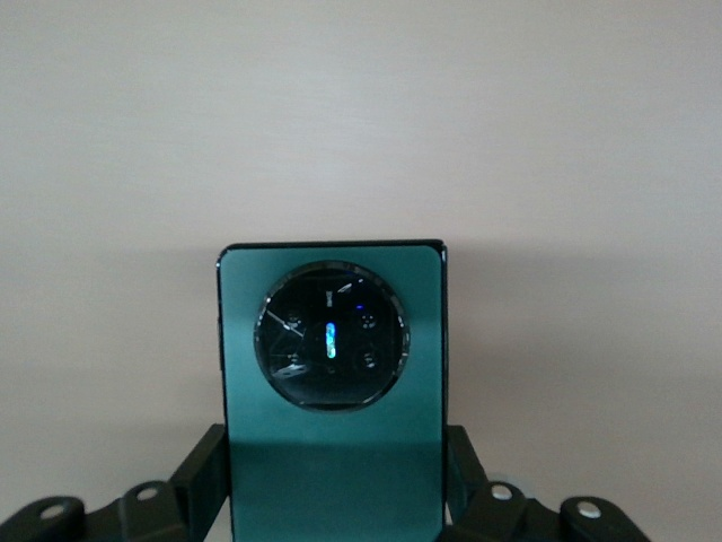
Prompt: At what distance from the camera does point (466,219) appear?
Response: 9.0 inches

Prompt: Which of these is closer to the viewer: the dark green phone at (331,385) or point (487,108)?
Response: the dark green phone at (331,385)

Prompt: Point (572,29) vs point (345,481): how much deeper into the scene is the first?
Response: 3.1 inches

Prompt: Based on this photo, what's the distance between the dark green phone at (331,385) and point (458,66)?
Response: 6.7 inches

